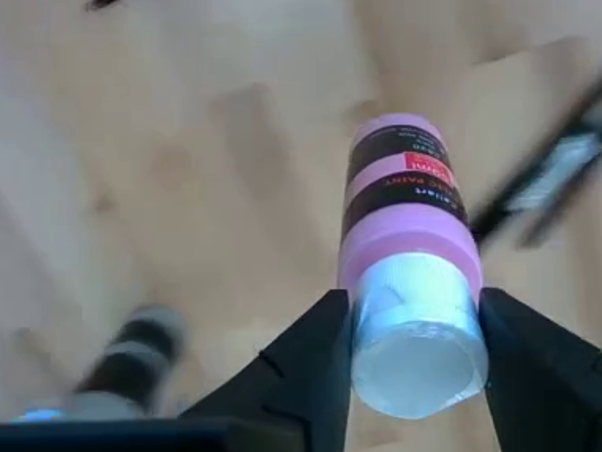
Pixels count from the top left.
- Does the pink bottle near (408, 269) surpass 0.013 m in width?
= yes
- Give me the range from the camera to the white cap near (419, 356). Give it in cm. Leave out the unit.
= 9.2
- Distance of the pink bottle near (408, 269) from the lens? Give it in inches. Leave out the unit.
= 3.9
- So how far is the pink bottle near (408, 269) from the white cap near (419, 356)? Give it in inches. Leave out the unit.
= 0.7
